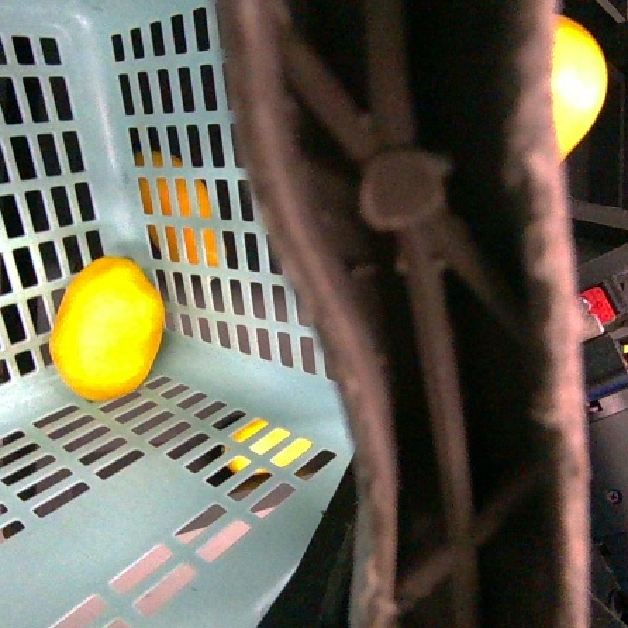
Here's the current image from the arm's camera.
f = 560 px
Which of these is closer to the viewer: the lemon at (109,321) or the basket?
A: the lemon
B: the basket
B
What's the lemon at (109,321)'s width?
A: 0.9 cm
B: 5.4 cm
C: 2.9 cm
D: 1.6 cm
B
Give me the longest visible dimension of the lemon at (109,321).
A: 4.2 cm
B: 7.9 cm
B
